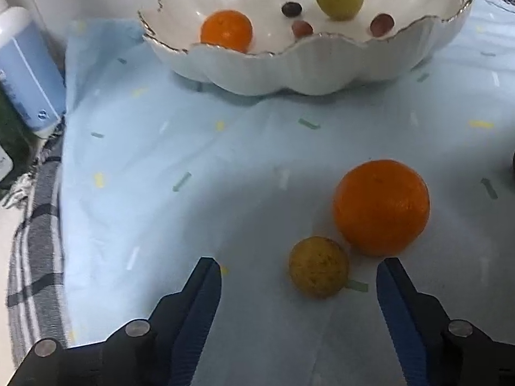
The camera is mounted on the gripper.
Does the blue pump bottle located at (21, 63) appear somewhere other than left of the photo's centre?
no
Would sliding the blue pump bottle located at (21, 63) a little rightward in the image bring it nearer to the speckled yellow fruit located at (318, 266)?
yes
